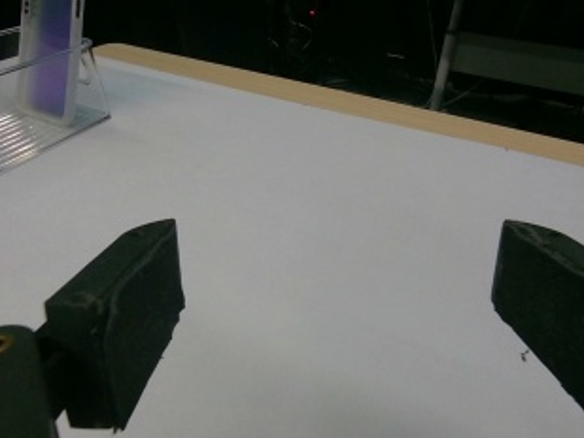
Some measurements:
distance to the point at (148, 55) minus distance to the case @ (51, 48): 9.1 inches
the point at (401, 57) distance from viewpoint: 71.5 inches
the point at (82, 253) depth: 10.4 inches
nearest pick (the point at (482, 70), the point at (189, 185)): The point at (189, 185)
